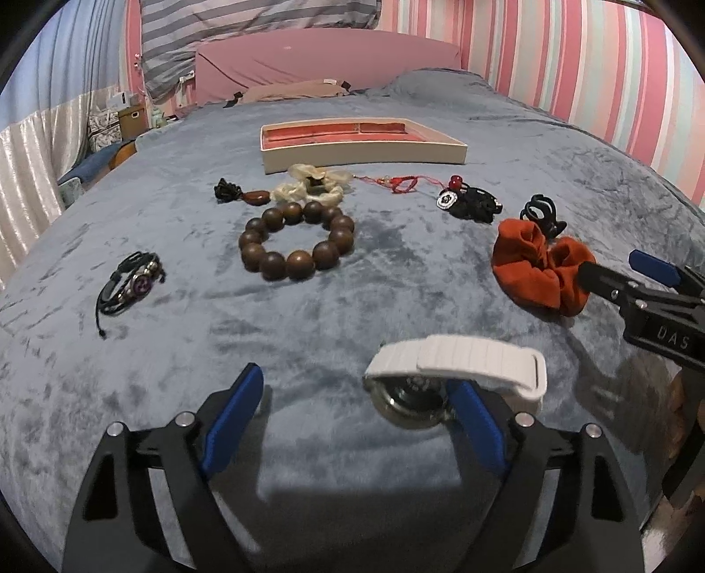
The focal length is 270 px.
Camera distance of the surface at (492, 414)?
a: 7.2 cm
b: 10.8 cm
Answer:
a
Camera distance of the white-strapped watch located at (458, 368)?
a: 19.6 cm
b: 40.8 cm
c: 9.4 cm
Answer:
c
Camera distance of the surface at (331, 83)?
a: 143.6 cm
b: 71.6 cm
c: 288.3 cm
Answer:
a
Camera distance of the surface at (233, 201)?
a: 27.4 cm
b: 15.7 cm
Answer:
a
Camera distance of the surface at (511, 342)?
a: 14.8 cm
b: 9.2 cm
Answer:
a
